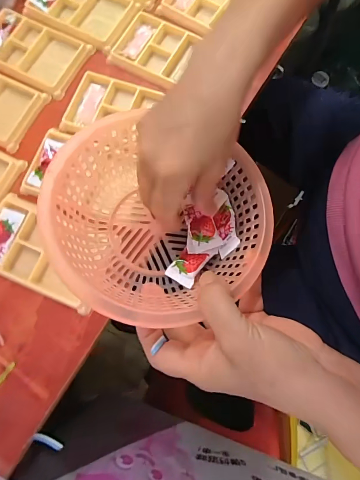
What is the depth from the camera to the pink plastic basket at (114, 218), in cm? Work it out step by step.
Edge pixels: (38, 219), (273, 219)
Real size across the line of sight ≈ 19.4 cm
Size in pixels = 273 - 38 = 235 px
Focal length ≈ 300 px
Distance = focal length × real size / size in pixels = 300 × 19.4 / 235 = 24.8 cm
